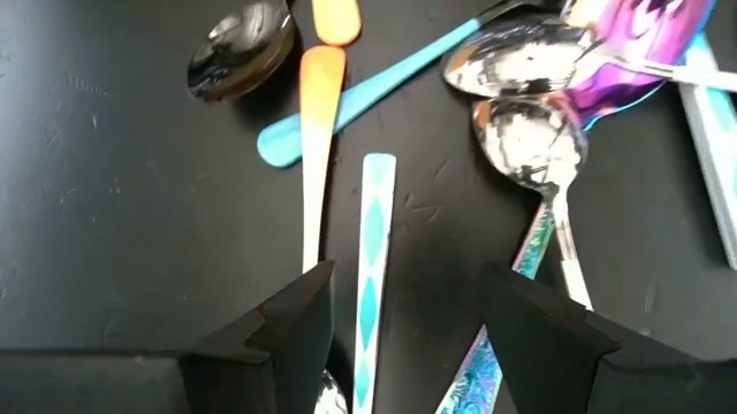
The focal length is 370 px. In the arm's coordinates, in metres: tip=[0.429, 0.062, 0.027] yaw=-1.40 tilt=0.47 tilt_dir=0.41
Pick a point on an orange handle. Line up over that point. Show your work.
Orange handle: at (320, 104)
Going straight down, the gripper lands at: (409, 270)
Offset right in the picture ~ -0.034 m
Offset up in the picture ~ 0.064 m
Picture right, in the arm's axes = (cos(yaw), sin(yaw)) = (cos(-1.40), sin(-1.40)) = (0.170, -0.985)
Picture up, in the arm's axes = (-sin(yaw), cos(yaw)) = (0.985, 0.170)
Move = offset right * picture right + offset up * picture up = -0.034 * (0.170, -0.985) + 0.064 * (0.985, 0.170) = (0.057, 0.044) m
New position = tip + move = (0.429, 0.062) + (0.057, 0.044) = (0.486, 0.106) m
Distance to move = sqrt(0.057**2 + 0.044**2) = 0.072 m
Lined up already (within 0.02 m)? 0.072 >= 0.02, so no
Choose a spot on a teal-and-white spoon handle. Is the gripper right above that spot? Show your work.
Teal-and-white spoon handle: at (374, 253)
Going straight down, the gripper lands at: (409, 270)
Offset right in the picture ~ -0.013 m
Offset up in the picture ~ 0.006 m
Picture right, in the arm's axes = (cos(yaw), sin(yaw)) = (cos(-1.40), sin(-1.40)) = (0.170, -0.985)
Picture up, in the arm's axes = (-sin(yaw), cos(yaw)) = (0.985, 0.170)
Move = offset right * picture right + offset up * picture up = -0.013 * (0.170, -0.985) + 0.006 * (0.985, 0.170) = (0.004, 0.014) m
New position = tip + move = (0.429, 0.062) + (0.004, 0.014) = (0.433, 0.076) m
Distance to move = sqrt(0.004**2 + 0.014**2) = 0.015 m
Lined up (within 0.02 m)? 0.015 < 0.02, so yes
